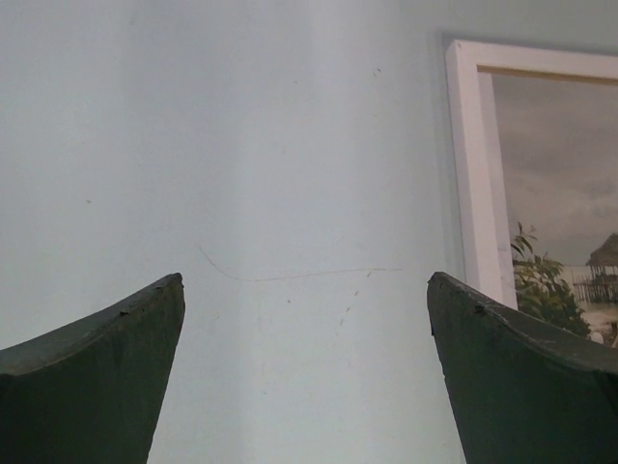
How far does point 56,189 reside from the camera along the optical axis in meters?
0.320

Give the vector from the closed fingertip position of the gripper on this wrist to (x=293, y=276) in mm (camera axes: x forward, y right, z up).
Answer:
(185, -11, -17)

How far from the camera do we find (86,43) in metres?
0.349

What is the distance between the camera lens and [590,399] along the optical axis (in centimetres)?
6.4

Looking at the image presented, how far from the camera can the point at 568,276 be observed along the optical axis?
365 millimetres

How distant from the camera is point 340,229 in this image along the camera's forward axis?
34.9 cm

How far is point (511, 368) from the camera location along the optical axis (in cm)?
8.8

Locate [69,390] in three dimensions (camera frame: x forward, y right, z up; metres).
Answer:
(0.078, -0.046, -0.030)

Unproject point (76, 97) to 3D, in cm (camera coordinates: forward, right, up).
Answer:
(33.8, -19.1, 11.1)

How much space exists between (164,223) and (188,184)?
3.7 centimetres

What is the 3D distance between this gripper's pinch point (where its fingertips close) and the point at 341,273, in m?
0.194

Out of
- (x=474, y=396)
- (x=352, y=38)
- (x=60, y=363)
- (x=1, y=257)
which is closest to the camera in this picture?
(x=60, y=363)

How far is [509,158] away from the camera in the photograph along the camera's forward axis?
382 mm

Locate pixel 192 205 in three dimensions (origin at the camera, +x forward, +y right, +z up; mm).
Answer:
(334, -94, 21)

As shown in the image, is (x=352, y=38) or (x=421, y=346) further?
(x=352, y=38)

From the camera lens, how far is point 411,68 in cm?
39.4

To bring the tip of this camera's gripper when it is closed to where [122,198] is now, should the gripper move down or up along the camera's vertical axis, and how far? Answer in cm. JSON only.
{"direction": "up", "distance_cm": 4.5}

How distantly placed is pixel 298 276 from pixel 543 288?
0.701 feet

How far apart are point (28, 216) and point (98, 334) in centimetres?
28.0

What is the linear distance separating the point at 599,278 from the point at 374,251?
208 mm

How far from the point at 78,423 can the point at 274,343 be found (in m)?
0.245

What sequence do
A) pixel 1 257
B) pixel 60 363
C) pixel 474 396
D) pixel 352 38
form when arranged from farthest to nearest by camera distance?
pixel 352 38
pixel 1 257
pixel 474 396
pixel 60 363

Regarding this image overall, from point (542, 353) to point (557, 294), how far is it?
1.087 feet

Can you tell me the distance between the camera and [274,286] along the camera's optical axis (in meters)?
0.330

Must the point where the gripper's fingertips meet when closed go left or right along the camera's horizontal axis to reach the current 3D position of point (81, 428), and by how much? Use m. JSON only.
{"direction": "left", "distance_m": 0.044}

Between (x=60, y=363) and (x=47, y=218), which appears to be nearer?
(x=60, y=363)

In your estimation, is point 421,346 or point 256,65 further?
point 256,65
